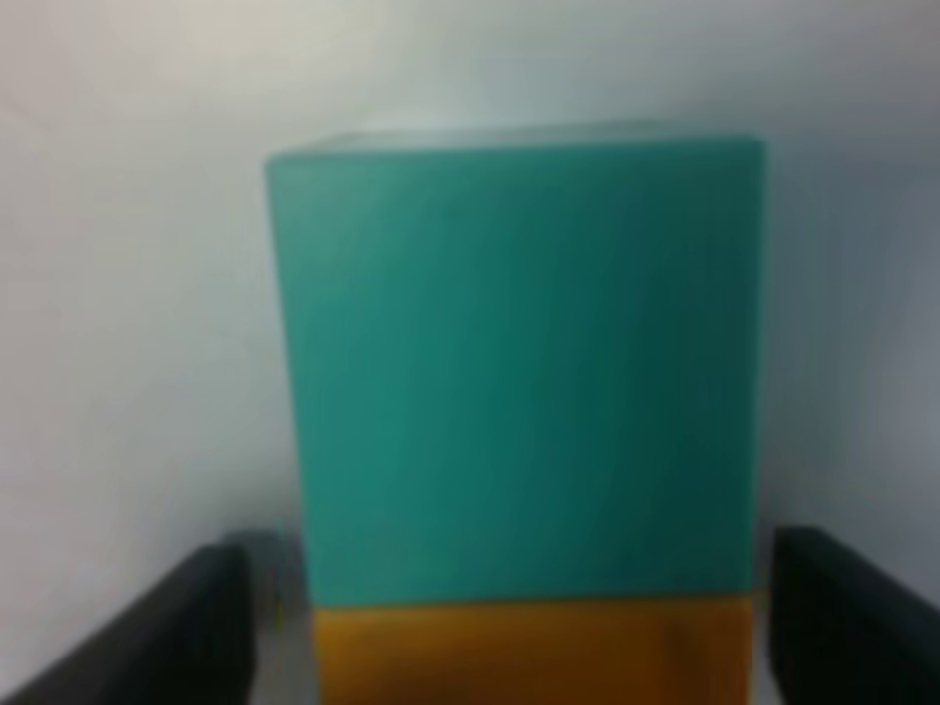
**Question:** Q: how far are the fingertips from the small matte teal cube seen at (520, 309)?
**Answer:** about 0.052m

